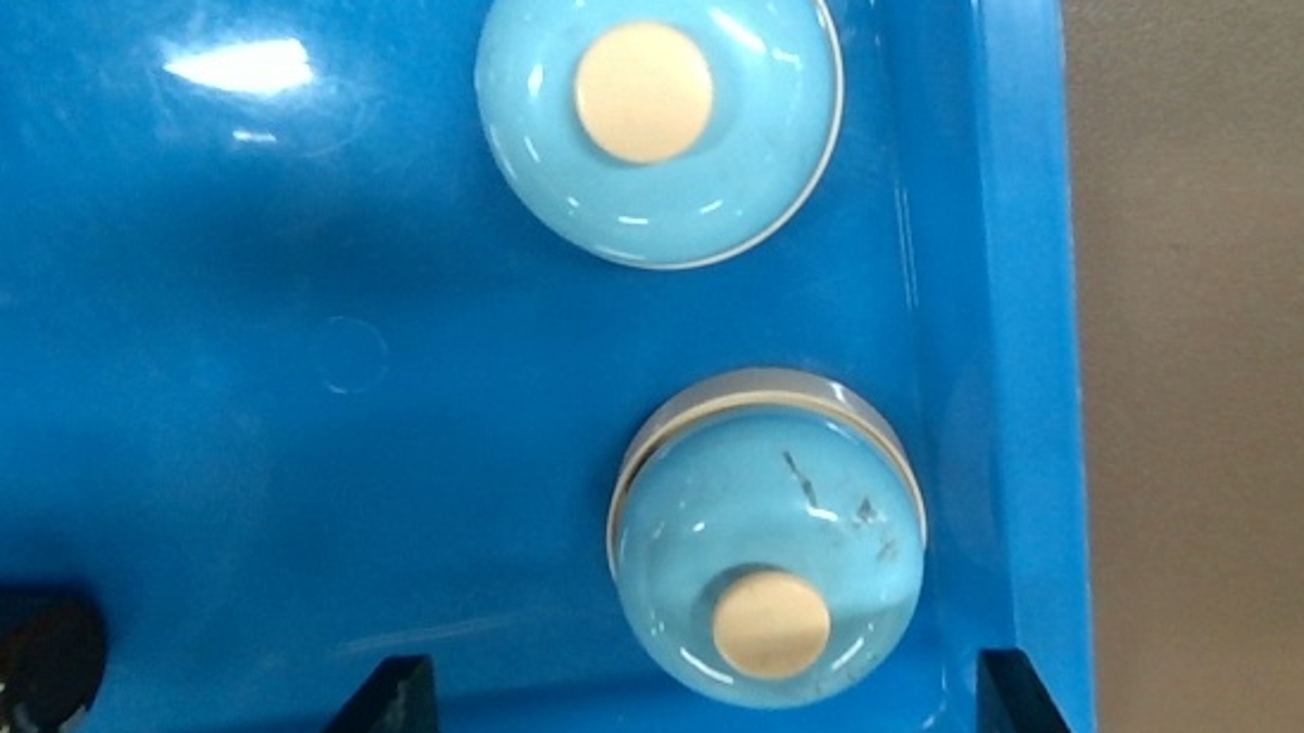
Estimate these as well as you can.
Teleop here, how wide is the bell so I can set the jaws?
about 6 centimeters

